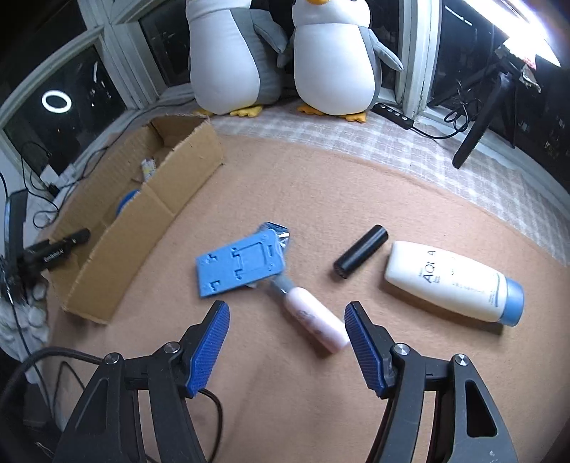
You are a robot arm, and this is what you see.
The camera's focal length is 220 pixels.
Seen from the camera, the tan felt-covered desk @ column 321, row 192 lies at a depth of 8.4 inches.
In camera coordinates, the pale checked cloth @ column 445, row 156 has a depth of 8.7 inches.
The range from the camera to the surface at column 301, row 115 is 11.5 inches.
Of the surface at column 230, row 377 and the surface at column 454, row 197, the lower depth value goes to the surface at column 230, row 377.
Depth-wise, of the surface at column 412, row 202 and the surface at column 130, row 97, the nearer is the surface at column 412, row 202.
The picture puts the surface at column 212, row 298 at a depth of 7.0 inches.
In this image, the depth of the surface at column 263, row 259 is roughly 6.5 inches.
